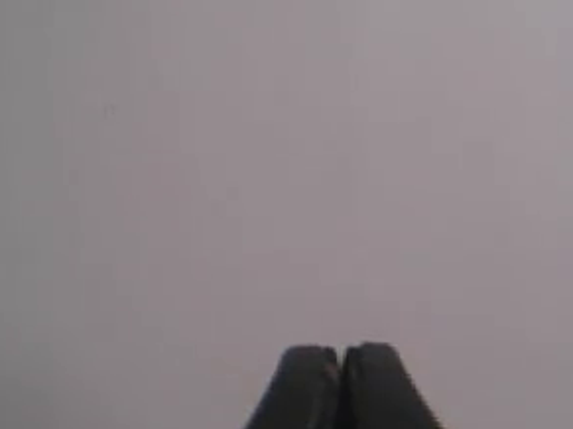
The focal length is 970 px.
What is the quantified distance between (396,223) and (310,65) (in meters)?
0.125

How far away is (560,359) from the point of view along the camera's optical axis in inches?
26.13

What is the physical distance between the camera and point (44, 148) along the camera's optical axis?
688 millimetres

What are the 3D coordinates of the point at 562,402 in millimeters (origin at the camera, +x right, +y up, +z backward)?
(188, -127, -664)

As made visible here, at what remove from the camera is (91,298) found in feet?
2.260

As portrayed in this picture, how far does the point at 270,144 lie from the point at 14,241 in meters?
0.191

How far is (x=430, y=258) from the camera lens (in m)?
0.667

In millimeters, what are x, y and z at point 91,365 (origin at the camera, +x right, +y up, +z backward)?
(-134, -103, -690)

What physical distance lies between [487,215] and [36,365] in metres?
0.329

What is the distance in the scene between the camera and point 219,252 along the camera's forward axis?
2.226 ft

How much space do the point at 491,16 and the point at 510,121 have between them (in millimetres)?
73

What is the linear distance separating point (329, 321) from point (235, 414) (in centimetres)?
9.1

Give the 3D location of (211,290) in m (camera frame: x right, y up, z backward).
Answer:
(-0.052, -0.052, -0.680)

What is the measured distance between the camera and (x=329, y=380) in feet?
0.347

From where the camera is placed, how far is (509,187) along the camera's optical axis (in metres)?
0.661

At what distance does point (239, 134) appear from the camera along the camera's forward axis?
0.673 m

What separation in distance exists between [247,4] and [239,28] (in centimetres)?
1.7

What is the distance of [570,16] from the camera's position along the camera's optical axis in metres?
0.651
